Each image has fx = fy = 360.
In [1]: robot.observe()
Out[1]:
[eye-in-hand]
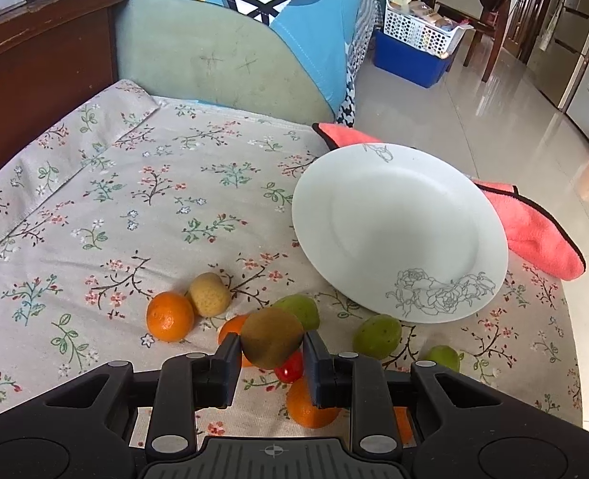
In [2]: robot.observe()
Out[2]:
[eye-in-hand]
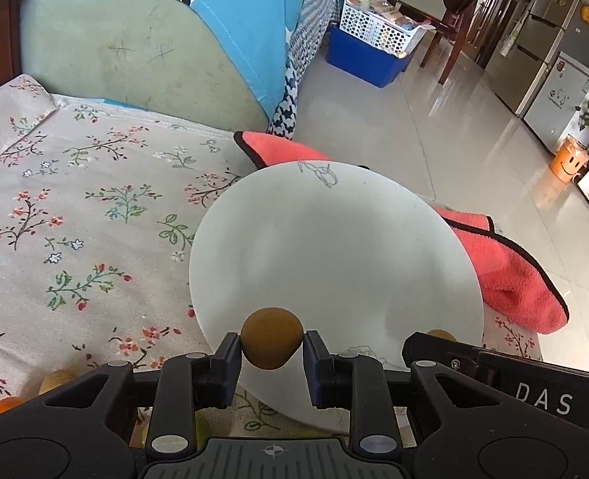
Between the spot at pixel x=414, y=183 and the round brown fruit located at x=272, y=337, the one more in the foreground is the round brown fruit located at x=272, y=337.
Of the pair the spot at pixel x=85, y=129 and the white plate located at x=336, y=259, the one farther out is the spot at pixel x=85, y=129.
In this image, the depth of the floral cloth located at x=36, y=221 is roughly 205 mm.
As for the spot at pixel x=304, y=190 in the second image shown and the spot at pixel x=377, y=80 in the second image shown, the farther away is the spot at pixel x=377, y=80 in the second image shown.
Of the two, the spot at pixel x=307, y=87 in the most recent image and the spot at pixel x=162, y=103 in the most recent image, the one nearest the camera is the spot at pixel x=162, y=103 in the most recent image.
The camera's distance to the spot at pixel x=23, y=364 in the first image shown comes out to 176 mm.
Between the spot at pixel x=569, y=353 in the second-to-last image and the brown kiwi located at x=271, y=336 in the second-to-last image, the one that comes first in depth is the brown kiwi located at x=271, y=336 in the second-to-last image.
